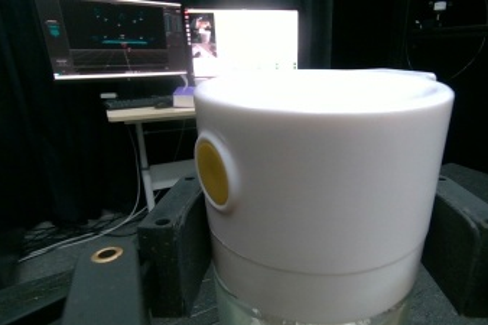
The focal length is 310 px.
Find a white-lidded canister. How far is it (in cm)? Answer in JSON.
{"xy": [319, 146], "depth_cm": 4.9}
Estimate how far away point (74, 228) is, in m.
1.811
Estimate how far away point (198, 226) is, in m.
0.080
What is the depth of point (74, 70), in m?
1.378
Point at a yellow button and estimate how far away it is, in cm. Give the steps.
Location: (211, 166)
Opposite edges: (204, 140), (220, 203)
Apparent size = √((220 - 204)² + (203 - 140)²) = 65 px
True size ≈ 1.2 cm
Depth = focal length · true size / apparent size = 310 · 1.2 / 65 = 5.7 cm
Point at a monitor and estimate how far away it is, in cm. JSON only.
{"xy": [113, 39], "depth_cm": 143.3}
